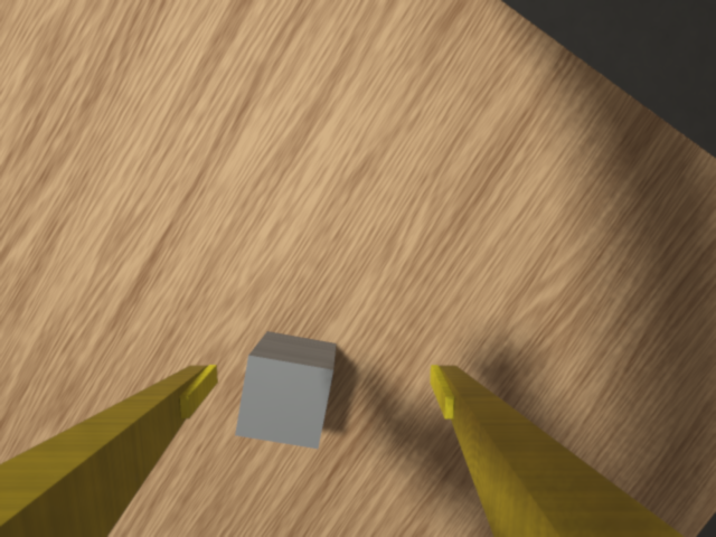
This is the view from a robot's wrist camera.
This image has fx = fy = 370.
Query: Check whether the spot at pixel 64,366 lies at a greater depth than the cube @ 286,389.
Result: yes
Query: Distance of the spot at pixel 647,385 from the lens? Answer in centimeters.
Result: 28.7
Query: Does the gap between the lens and the spot at pixel 684,425 exceed 20 centimeters?
Result: yes
Query: How far apart, point to point, are the spot at pixel 186,492 and the cube @ 286,389? Answer in centimeters.
Result: 14.8
Query: Please report the distance between the lens and the spot at pixel 186,492. Answer in centimeters.
Result: 28.7
Query: I'm wondering how far the spot at pixel 684,425 is from the spot at pixel 64,366. Answer in centimeters.
Result: 47.9
Query: From the camera, how far is the spot at pixel 86,141? Answer in centimeters.
Result: 25.6
Query: For this image, determine the depth of the spot at pixel 29,263. Answer in centimeters.
Result: 26.4
